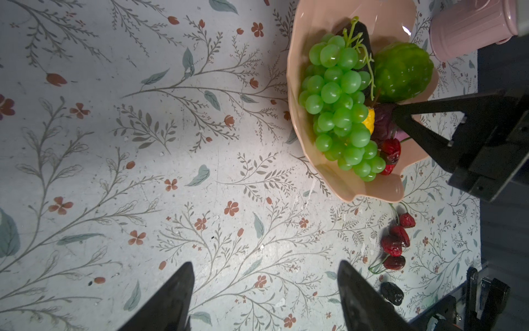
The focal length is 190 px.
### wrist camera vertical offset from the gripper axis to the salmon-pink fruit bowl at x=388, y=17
up: 141 millimetres

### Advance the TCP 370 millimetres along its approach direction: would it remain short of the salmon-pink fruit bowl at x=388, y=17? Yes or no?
no

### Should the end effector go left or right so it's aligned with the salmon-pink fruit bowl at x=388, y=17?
right

